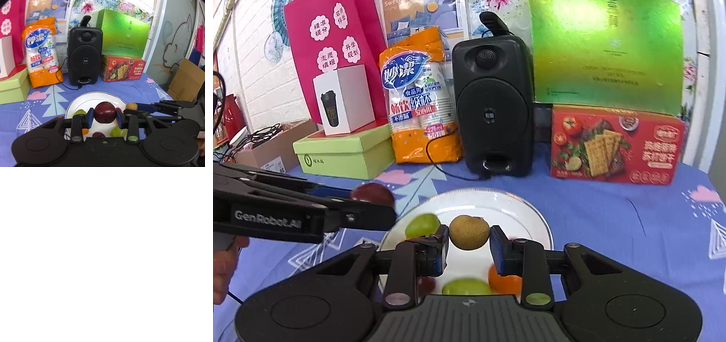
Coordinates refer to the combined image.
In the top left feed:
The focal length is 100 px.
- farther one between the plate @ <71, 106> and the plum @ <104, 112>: The plate.
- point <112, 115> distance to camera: 134mm.
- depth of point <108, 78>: 414mm.
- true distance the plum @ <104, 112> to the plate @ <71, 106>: 167mm.
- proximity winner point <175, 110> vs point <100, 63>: Point <175, 110>.
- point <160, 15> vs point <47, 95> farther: Point <160, 15>.
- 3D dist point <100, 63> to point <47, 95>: 231mm.
